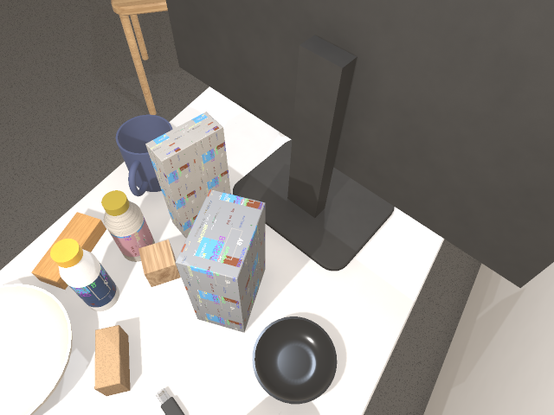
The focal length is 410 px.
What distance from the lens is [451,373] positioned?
102.2 centimetres

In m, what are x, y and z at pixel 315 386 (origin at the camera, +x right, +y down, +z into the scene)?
(0.046, 0.213, 0.487)

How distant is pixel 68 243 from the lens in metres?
0.452

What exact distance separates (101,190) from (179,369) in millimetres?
318

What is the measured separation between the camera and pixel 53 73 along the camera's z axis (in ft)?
5.956

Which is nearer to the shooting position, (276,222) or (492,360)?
(276,222)

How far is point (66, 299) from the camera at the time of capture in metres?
0.551

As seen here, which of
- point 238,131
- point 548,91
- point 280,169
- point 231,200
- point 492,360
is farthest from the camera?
point 492,360

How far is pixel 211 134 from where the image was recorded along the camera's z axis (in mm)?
494

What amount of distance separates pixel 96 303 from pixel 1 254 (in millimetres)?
1017

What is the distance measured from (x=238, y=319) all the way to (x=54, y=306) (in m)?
0.229

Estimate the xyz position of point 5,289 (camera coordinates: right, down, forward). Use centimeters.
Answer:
(-33.6, 10.1, 50.6)

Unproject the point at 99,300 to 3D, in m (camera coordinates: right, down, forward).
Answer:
(-0.224, 0.118, 0.518)

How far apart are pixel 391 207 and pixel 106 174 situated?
1.185 meters

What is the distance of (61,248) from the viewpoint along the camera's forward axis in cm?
44.9

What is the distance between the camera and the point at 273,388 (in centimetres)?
48.3

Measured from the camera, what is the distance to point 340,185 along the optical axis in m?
0.661

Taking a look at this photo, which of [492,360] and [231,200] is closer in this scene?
[231,200]

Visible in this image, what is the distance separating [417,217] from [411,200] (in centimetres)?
2.7

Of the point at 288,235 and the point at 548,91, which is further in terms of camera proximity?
the point at 288,235

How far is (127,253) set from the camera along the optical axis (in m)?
0.566

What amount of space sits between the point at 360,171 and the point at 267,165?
0.202 metres

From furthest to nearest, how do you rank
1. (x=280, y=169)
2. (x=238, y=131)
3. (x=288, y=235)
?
(x=238, y=131) > (x=280, y=169) > (x=288, y=235)
